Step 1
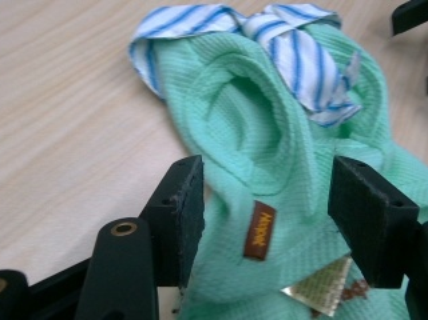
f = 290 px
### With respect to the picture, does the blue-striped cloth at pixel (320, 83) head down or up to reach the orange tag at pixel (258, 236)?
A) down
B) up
A) down

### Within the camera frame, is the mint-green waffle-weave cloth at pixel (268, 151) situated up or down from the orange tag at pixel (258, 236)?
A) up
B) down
A) up

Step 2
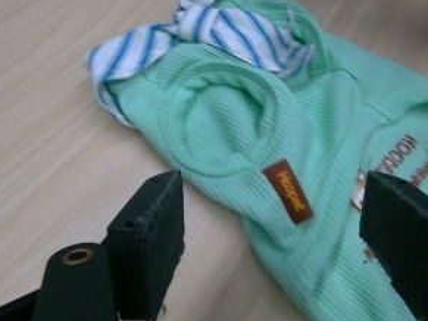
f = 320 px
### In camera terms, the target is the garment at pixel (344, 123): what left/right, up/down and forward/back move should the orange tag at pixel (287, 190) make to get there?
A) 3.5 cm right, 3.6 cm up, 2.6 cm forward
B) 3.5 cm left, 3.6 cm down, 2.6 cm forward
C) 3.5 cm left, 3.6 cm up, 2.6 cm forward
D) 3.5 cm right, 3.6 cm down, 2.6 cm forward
A) 3.5 cm right, 3.6 cm up, 2.6 cm forward

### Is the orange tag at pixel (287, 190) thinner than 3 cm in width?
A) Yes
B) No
A) Yes

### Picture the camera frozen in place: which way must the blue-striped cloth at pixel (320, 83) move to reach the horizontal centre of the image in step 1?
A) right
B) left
B) left

